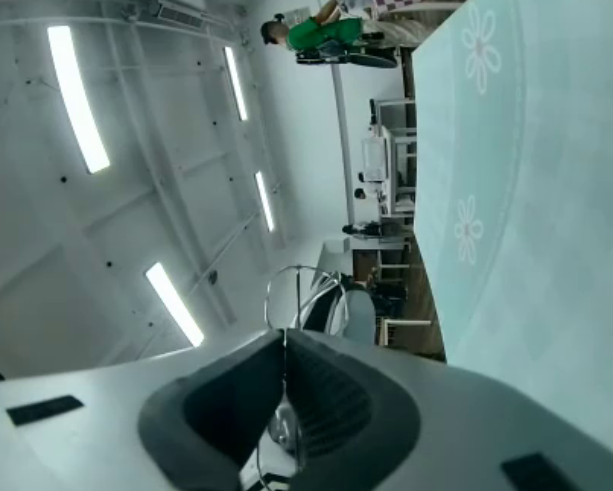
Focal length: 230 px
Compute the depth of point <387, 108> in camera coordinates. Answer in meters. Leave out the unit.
3.32
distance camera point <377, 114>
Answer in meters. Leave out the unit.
2.99
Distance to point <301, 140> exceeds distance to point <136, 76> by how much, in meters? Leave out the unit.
2.19
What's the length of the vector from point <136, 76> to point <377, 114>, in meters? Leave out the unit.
3.24
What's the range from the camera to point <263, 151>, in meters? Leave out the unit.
4.11
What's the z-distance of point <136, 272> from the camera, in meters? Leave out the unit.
2.32
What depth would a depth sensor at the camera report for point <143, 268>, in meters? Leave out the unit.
2.42
